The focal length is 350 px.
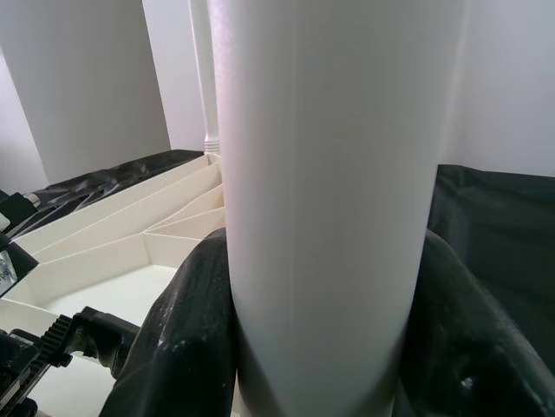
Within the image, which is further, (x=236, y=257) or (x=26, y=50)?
(x=26, y=50)

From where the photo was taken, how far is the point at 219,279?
64mm

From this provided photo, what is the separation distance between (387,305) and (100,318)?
14.0cm

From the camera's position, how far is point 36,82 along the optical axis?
2.935 feet

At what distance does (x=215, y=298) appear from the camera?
6.0 centimetres

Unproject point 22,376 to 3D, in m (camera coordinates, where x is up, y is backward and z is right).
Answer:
(-0.069, -0.135, -0.100)

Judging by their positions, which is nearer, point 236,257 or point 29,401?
point 236,257

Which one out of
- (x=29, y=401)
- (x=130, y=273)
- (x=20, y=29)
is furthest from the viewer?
(x=20, y=29)

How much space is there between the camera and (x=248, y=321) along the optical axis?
6.1cm

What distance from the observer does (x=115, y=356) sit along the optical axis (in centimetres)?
15.7

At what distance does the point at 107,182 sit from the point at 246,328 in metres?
0.65

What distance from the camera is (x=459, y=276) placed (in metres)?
0.06

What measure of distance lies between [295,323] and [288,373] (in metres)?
0.01

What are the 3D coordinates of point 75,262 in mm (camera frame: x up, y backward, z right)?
(-64, -348, -205)

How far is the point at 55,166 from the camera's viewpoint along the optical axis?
0.94 m

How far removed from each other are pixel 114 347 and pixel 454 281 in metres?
0.15

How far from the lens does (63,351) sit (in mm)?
149

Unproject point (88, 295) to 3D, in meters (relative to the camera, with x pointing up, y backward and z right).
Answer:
(-0.092, -0.332, -0.183)

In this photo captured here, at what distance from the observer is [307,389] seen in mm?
60

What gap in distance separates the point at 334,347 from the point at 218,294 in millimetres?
22

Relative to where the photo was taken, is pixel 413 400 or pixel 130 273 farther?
pixel 130 273

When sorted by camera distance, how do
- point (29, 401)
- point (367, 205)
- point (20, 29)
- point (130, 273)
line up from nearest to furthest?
point (367, 205), point (29, 401), point (130, 273), point (20, 29)
